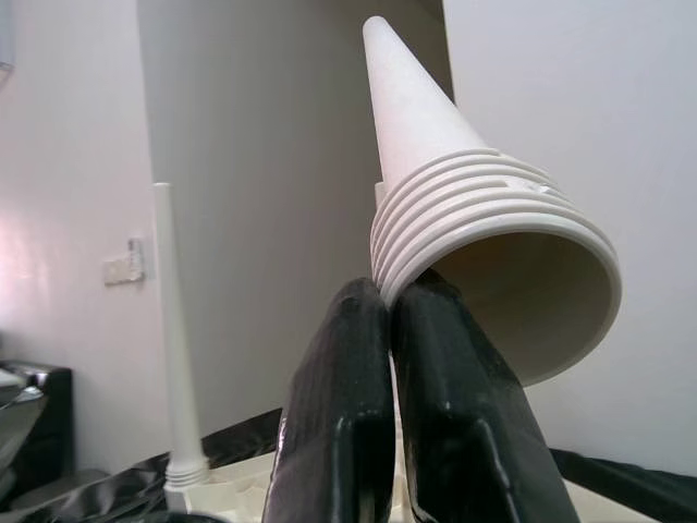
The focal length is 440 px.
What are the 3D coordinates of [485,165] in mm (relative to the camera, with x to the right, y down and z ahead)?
(29, -19, 92)

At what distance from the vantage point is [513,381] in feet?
0.217

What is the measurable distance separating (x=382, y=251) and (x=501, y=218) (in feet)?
0.083

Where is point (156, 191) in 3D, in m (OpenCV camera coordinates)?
(-0.255, -0.088, 0.582)

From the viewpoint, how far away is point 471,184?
86mm

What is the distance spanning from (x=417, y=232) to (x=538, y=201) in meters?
0.023

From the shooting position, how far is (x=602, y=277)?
0.088 meters

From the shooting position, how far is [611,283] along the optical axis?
0.085 m

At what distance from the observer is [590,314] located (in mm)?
91

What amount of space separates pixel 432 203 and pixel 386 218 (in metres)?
0.014

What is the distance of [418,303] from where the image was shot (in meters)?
0.073

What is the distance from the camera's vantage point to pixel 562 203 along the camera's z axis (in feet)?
0.274

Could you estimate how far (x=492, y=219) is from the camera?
77 millimetres

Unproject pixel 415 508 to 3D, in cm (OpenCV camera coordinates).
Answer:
(1.1, 3.9, 6.9)

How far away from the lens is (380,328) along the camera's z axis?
7.0 cm
